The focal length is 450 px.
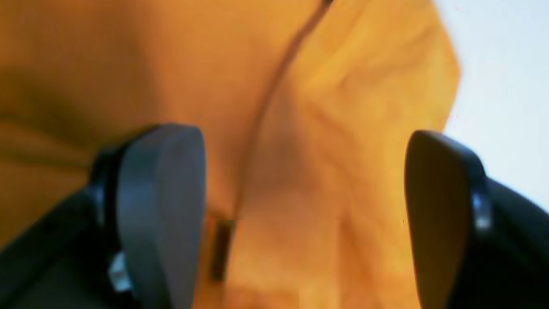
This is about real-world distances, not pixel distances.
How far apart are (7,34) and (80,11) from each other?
34mm

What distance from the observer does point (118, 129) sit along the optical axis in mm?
227

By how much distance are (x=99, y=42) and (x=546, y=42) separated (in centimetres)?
23.1

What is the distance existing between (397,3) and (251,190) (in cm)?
12.2

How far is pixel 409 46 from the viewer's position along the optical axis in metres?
0.235

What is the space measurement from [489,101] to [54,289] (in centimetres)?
22.9

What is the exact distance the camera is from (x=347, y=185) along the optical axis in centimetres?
22.6

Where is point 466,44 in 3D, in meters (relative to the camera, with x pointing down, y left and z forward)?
(-0.058, -0.102, 0.239)

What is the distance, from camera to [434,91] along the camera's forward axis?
0.234 meters

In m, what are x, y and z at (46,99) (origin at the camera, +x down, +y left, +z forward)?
(-0.025, 0.107, 0.223)

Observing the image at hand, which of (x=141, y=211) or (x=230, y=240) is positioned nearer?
(x=141, y=211)

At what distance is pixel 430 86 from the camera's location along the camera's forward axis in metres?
0.234

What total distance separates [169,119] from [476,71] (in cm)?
16.3

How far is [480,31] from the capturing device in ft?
0.786

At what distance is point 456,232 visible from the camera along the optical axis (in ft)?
0.273

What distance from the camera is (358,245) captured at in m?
0.228

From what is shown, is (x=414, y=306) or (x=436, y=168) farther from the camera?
(x=414, y=306)

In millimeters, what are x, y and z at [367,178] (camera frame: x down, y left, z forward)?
(13, -47, 225)

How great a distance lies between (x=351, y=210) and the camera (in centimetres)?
22.7

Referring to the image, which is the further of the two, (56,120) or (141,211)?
(56,120)
